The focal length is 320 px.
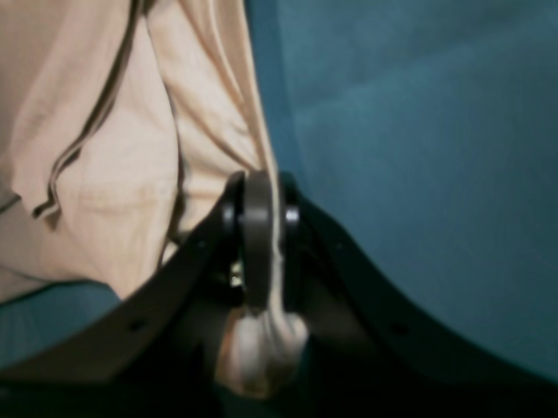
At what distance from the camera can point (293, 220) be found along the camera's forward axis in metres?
0.09

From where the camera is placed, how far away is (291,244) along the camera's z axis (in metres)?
0.10

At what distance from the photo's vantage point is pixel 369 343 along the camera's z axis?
0.06 metres

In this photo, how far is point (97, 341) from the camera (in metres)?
0.05

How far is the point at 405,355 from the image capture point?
0.169 ft

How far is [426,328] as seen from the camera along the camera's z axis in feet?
0.19

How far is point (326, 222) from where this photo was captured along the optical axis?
3.59 inches

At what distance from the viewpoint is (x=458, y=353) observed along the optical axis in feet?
0.17

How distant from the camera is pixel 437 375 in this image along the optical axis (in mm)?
48
